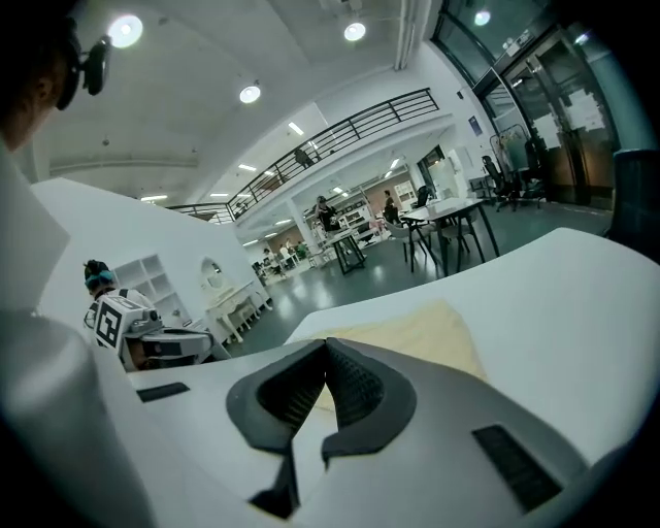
The pants at (418, 331) lies at a distance from pixel (299, 210) of about 4.9 m.
Between pixel (237, 157) and the pants at (418, 331), the lens is nearest to the pants at (418, 331).
The actual distance between pixel (316, 269) and pixel (303, 279) is close to 0.7 m.
Along the camera's viewing axis, pixel (299, 210) is 4.8 m out.
Along the camera's viewing axis, pixel (210, 288) is 2.5 m out.
